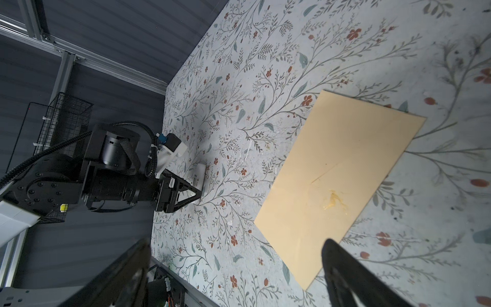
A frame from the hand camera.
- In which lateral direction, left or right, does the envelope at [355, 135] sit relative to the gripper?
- Confirmed: right.
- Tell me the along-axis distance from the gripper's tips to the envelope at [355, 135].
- Still 121 mm.
